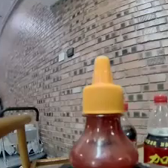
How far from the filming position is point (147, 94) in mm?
696

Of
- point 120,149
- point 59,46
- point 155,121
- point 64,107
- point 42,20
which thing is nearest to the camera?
point 120,149

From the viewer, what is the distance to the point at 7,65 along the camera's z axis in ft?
10.587

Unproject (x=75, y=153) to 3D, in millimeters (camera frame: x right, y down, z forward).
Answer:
(-9, 61, 88)

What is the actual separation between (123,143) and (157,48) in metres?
0.826

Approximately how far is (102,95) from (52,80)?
1412 millimetres

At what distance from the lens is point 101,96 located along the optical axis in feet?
0.305

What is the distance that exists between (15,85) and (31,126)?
137.2 cm

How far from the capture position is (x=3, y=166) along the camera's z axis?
102.1 cm

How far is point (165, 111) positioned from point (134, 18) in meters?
0.886

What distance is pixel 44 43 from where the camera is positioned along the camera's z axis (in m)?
1.711

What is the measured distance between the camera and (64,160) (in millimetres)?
269

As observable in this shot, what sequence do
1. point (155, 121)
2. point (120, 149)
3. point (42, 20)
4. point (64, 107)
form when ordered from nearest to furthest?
1. point (120, 149)
2. point (155, 121)
3. point (64, 107)
4. point (42, 20)

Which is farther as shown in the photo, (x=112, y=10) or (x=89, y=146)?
(x=112, y=10)

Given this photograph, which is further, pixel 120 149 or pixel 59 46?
pixel 59 46

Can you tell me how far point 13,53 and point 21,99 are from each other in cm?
144.5

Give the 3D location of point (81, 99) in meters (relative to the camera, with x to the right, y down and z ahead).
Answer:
(-0.026, 0.152, 1.083)

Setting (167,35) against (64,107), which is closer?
(167,35)

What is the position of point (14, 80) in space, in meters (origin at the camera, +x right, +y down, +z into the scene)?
(-1.638, -0.129, 2.546)

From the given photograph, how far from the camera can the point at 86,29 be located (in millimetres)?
1158

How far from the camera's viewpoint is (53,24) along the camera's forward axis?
5.284ft

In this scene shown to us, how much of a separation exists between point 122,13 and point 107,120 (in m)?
1.086

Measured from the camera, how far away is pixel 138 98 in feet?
2.404
